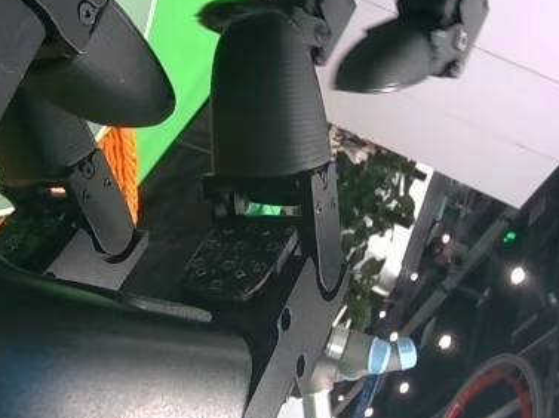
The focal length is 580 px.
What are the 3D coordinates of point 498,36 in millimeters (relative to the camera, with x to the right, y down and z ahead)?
(898, -709, 2366)

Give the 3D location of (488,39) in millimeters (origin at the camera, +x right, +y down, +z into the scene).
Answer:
(863, -703, 2388)

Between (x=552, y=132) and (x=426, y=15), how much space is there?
8.538ft

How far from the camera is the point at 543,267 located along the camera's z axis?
203.46 inches

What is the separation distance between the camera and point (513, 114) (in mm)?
2582

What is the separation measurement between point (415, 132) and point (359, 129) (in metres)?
0.293

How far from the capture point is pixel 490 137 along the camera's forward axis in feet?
8.896

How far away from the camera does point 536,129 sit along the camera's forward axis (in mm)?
2592

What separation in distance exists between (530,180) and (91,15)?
2949 mm

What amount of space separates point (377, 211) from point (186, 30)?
160.50 inches

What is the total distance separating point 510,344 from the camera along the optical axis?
5.175 metres

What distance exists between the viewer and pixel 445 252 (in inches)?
229.12

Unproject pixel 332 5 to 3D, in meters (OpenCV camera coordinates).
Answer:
(0.026, -0.099, 0.280)

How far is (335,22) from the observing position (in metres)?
0.286

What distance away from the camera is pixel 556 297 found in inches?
185.42

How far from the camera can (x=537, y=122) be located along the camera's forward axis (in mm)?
2559
